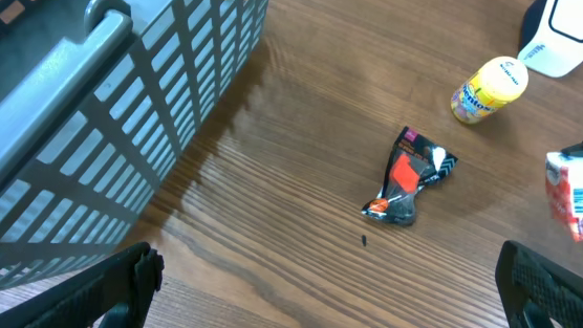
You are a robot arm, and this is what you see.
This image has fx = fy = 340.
- width of the can, in inches?
- 2.1 inches
- longest dimension the can
Measure in inches.
- 4.3 inches
- Of the two, the can and the barcode at (x=580, y=193), which one is farther back?
- The can
